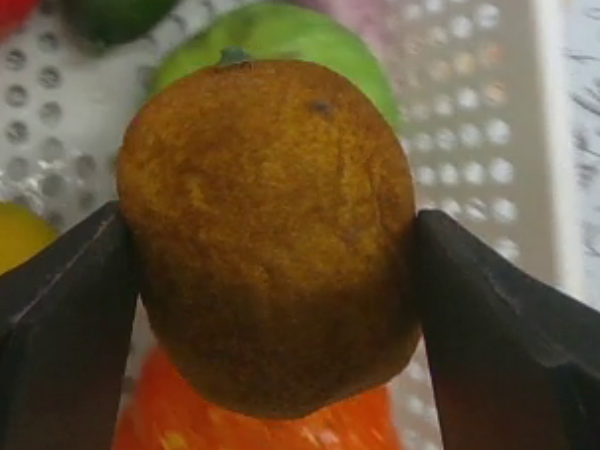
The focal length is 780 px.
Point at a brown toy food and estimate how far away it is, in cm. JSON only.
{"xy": [266, 183], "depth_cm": 12.7}
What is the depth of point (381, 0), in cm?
26.0
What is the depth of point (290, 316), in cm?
12.5
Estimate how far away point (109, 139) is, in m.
0.259
